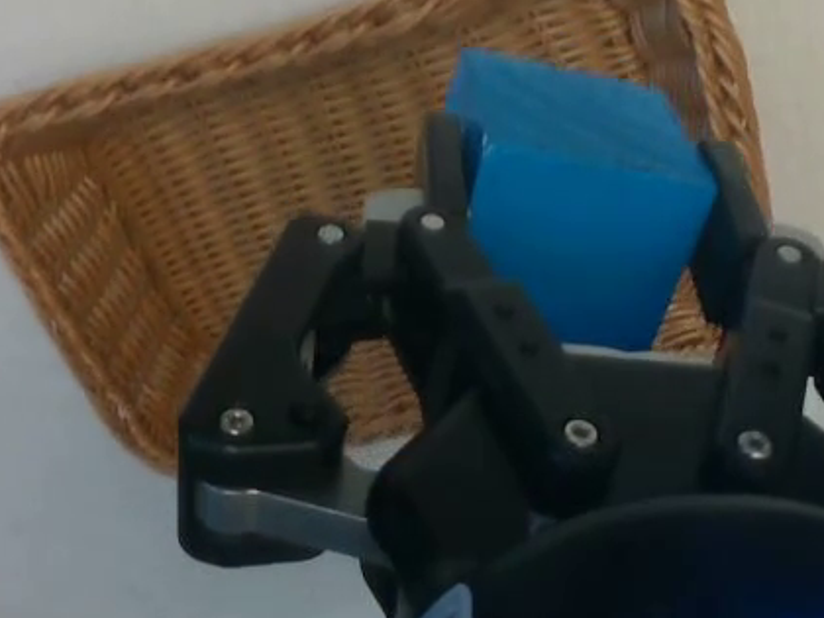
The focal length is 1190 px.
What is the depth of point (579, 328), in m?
0.212
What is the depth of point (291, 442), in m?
0.147
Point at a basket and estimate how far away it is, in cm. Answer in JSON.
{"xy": [175, 212], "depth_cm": 52.7}
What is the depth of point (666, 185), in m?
0.200
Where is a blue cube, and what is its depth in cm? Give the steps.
Position in the image: (581, 197)
Endpoints: (472, 185), (698, 234)
Span in the image = sqrt((698 - 472)^2 + (234 - 185)^2) = 231 px
Real span ≈ 4.0 cm
Distance from the camera = focal length * real span / span in the image = 1190 * 4.0 / 231 = 20.6 cm
